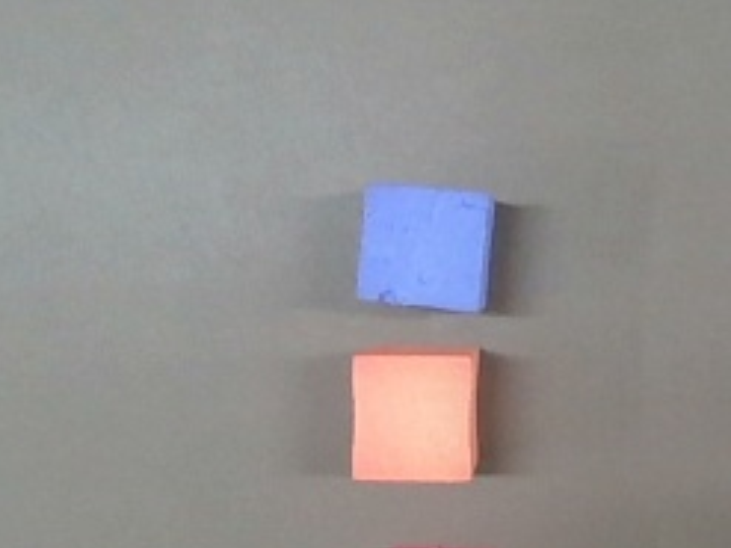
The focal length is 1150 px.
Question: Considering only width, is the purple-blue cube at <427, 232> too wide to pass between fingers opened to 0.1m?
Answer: nope

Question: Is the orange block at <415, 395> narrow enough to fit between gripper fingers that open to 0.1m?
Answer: yep

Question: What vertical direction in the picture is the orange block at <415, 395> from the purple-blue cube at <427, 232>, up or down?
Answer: down

